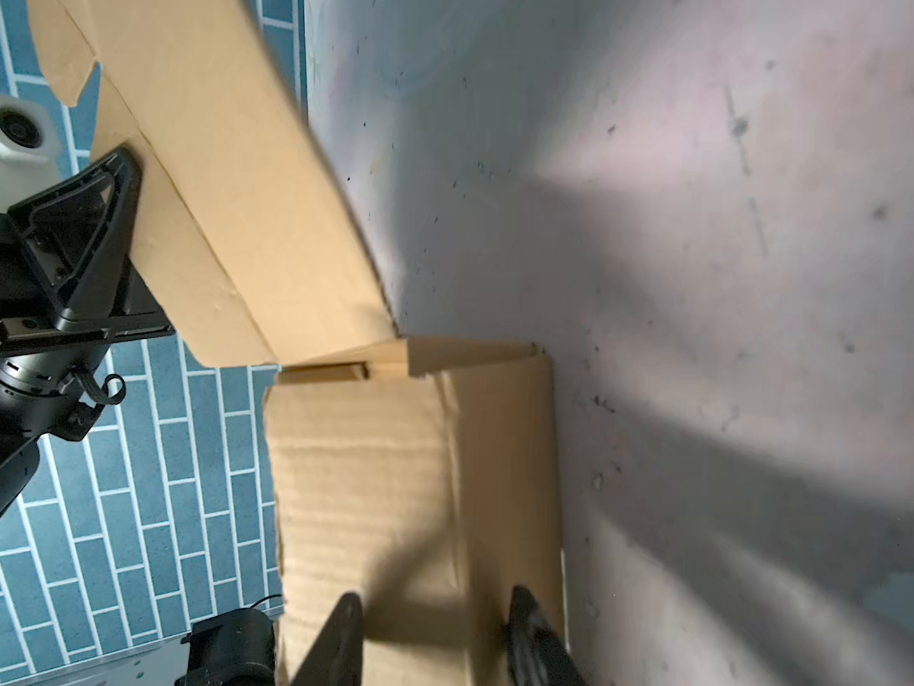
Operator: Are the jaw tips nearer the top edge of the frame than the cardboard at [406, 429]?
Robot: no
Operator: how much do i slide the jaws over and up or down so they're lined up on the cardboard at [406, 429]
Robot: 0.3 cm left, 3.7 cm up
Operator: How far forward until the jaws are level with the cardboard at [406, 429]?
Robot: ~1.2 cm
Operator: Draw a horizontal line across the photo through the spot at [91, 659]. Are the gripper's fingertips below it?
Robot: no
